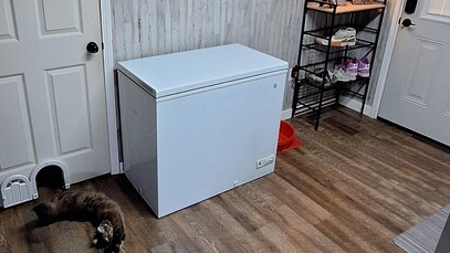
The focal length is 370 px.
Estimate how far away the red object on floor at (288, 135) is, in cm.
291.4
